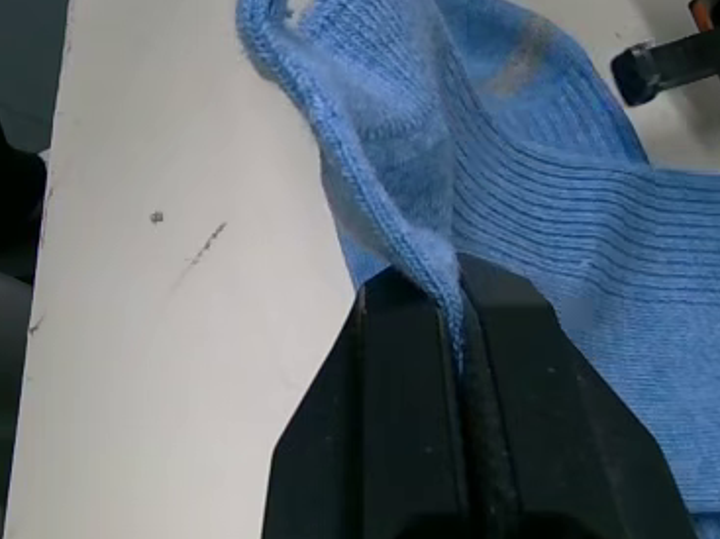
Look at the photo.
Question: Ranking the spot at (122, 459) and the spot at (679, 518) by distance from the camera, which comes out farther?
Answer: the spot at (122, 459)

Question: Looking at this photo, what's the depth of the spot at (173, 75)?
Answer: 22.2 cm

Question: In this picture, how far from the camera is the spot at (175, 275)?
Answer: 18.6 cm

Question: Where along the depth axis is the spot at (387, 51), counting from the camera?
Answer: 8.8 cm

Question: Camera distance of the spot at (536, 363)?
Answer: 7.1 cm

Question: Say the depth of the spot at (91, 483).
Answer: 16.2 cm

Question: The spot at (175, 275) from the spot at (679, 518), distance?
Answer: 14.4 cm

